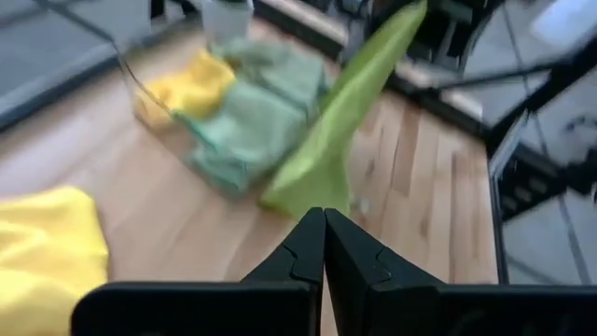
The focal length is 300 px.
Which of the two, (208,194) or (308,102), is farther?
(308,102)

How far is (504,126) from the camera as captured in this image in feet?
2.307

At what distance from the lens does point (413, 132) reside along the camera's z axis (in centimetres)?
67.6

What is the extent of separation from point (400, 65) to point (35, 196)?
2.492ft

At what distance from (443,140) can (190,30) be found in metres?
0.604

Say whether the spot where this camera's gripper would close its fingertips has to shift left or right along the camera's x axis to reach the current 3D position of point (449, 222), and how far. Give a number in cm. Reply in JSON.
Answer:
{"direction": "right", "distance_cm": 25.8}

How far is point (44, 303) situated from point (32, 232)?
8.7 centimetres

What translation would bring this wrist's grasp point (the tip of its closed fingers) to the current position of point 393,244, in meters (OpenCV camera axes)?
(0.135, 0.096, 0.365)

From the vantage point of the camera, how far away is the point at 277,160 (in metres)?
0.440

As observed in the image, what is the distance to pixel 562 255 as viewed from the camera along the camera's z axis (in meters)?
2.058

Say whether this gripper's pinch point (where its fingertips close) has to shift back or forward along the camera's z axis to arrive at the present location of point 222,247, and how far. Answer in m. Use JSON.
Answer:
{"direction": "forward", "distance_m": 0.271}

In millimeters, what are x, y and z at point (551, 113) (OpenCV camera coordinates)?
(2695, -614, 3206)

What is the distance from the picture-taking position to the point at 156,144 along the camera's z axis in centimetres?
43.4

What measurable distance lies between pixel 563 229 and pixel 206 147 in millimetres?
2822

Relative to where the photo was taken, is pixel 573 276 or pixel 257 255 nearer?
pixel 257 255

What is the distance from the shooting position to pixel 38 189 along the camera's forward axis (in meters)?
0.346

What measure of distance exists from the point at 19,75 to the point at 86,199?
1.522m

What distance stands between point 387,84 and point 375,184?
0.323m

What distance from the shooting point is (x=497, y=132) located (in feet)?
2.353

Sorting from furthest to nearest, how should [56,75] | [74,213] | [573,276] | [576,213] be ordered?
1. [576,213]
2. [573,276]
3. [56,75]
4. [74,213]

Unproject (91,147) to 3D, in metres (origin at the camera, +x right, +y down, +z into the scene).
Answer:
(-0.278, -0.031, 0.398)

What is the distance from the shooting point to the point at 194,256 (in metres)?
0.363

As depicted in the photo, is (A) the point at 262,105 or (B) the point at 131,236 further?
(A) the point at 262,105

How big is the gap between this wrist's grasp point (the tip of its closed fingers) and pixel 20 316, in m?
0.287

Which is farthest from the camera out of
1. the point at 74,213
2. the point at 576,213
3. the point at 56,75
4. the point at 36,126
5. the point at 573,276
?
the point at 576,213

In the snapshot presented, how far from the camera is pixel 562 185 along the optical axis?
0.743 metres

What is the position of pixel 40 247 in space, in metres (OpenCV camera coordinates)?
(-0.252, 0.075, 0.289)
